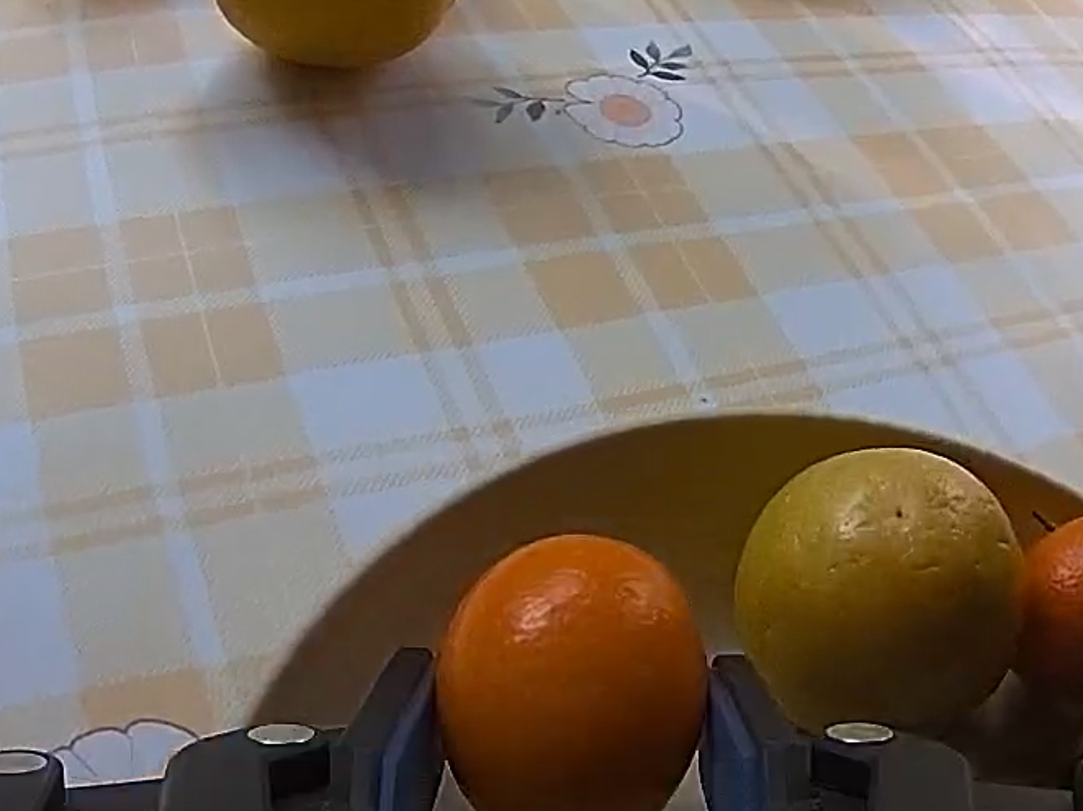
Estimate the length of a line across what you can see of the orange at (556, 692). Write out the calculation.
Actual span ≈ 2.8 cm
Edge pixels: (437, 692), (704, 692)
Apparent span = 704 - 437 = 267 px
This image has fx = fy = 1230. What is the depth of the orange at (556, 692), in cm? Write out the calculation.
Distance = focal length * actual span / apparent span = 1230 * 2.8 / 267 = 12.9 cm
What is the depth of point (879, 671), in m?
0.154
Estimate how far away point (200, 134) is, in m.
0.252
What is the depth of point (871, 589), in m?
0.154
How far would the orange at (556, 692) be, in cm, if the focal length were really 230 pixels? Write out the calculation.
Distance = focal length * actual span / apparent span = 230 * 2.8 / 267 = 2.4 cm
